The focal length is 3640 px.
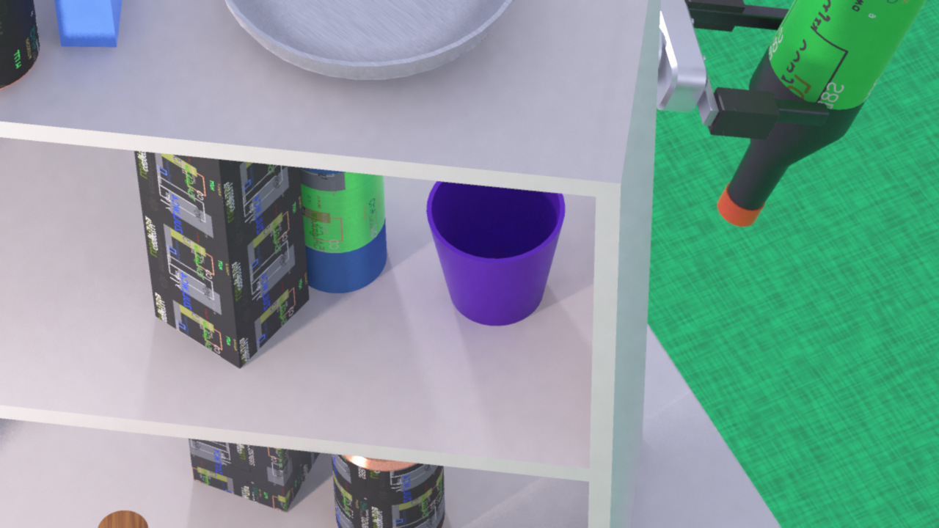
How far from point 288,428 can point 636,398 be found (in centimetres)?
29.0

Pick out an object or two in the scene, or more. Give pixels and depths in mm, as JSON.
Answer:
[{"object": "bottle", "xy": [815, 70], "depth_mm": 2441}]

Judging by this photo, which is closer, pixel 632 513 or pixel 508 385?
pixel 508 385

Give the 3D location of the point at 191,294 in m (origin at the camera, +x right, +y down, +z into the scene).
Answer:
(-0.167, 0.018, 2.192)

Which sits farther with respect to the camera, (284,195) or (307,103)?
(284,195)

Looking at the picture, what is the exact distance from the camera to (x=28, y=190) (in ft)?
7.573

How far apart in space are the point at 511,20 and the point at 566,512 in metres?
0.536

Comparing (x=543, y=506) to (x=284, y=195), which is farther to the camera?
(x=543, y=506)

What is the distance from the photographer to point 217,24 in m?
2.034

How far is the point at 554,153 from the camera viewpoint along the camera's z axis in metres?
1.972

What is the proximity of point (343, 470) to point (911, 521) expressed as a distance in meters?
1.236

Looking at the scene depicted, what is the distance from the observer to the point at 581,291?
7.388 ft

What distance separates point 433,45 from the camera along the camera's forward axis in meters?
2.015

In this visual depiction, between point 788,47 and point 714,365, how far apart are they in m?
1.204

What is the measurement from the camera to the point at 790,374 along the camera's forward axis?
3.620m

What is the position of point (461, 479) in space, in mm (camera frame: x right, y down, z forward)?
(-5, 148, 2490)

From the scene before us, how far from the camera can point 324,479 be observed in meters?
2.492

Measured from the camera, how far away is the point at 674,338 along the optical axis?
365.0 cm
